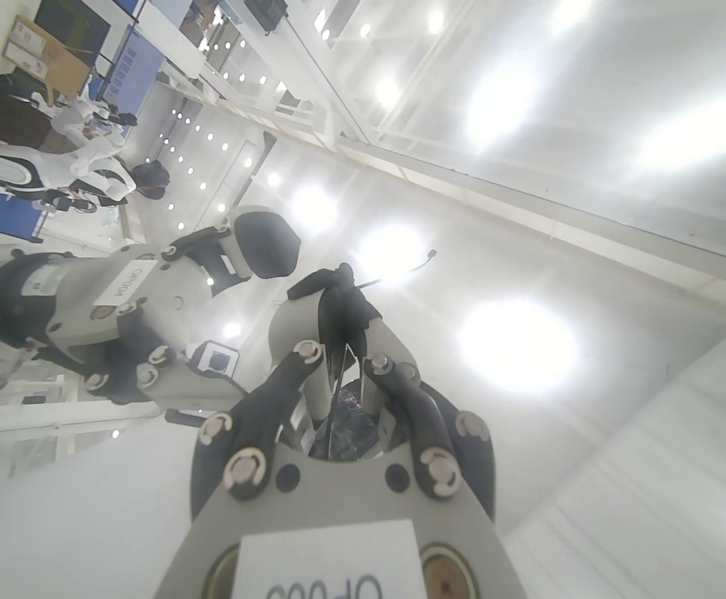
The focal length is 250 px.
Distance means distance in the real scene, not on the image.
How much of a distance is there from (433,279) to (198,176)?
19.858 ft

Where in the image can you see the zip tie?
[397,271]

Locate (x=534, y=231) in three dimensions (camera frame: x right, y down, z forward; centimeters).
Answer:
(177.8, -63.6, 242.5)

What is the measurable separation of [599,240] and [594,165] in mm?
971

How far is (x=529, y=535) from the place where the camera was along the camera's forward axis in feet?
4.869

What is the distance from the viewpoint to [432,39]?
3.513m

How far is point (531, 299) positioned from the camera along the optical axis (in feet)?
7.540

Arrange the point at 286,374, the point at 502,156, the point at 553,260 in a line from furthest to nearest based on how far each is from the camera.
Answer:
the point at 502,156
the point at 553,260
the point at 286,374

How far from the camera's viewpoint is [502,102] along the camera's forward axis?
108.52 inches

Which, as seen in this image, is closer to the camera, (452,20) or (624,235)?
(624,235)

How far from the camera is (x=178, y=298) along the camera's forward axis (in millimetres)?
147

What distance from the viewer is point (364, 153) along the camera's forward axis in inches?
140.52

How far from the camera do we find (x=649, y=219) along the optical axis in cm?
174.5

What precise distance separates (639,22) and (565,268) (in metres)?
2.289

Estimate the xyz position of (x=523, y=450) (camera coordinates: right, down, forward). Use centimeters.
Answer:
(134.3, 118.1, 195.1)

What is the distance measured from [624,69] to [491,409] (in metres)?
3.267

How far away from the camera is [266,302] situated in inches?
184.13

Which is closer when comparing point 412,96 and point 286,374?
point 286,374
